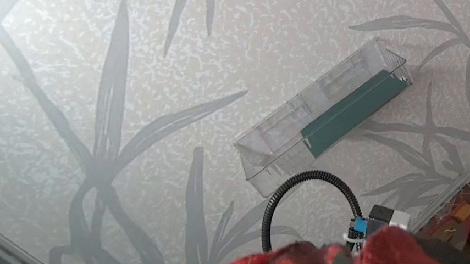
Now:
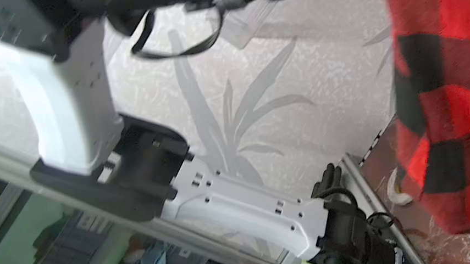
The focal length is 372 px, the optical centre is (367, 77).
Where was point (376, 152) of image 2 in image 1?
out of view
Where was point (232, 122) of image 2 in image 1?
[221, 241]
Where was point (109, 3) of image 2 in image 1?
moved
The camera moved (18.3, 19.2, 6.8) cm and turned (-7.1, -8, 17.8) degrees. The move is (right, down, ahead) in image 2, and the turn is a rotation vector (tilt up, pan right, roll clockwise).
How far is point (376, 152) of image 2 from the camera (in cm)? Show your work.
In image 1: out of view, so can't triangulate
Estimated depth ≈ 76.9 cm
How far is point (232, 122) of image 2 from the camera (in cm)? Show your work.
In image 1: (221, 241)
Lens distortion: small, but non-square pixels can throw off triangulation
Estimated depth ≈ 76.7 cm
